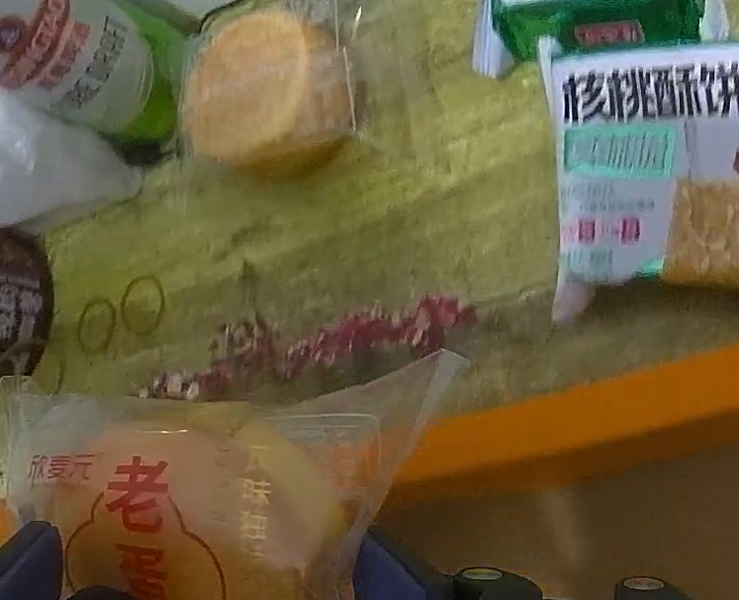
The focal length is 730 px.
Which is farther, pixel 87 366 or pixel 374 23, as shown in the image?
pixel 87 366

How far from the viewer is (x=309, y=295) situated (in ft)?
1.009

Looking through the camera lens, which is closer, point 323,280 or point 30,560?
point 30,560

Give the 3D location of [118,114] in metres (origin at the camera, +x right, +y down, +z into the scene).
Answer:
(-0.117, -0.091, 0.334)

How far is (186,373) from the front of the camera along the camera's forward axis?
0.335m

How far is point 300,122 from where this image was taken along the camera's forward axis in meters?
0.300

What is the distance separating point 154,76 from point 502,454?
244 mm

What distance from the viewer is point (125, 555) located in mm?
131

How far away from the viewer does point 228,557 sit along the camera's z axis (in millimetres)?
128

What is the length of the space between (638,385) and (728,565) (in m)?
0.071

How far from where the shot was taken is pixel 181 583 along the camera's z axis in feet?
0.422

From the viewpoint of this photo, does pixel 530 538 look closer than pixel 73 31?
Yes

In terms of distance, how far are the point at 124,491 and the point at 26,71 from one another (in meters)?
0.233

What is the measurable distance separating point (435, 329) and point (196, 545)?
0.161 m

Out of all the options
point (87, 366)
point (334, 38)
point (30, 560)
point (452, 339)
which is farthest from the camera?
point (87, 366)

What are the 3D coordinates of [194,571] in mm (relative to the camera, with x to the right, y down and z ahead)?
(-31, 51, 128)

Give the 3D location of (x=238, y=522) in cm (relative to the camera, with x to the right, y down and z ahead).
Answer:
(-2.3, 4.1, 12.9)

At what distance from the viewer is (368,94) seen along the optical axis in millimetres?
307

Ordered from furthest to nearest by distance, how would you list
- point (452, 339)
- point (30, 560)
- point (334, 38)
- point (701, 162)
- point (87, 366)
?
point (87, 366), point (334, 38), point (452, 339), point (701, 162), point (30, 560)

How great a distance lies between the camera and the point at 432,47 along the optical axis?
0.295 metres

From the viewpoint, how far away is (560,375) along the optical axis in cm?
25.0

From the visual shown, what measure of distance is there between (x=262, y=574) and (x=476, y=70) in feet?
0.718

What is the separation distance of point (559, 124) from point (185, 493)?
167 millimetres
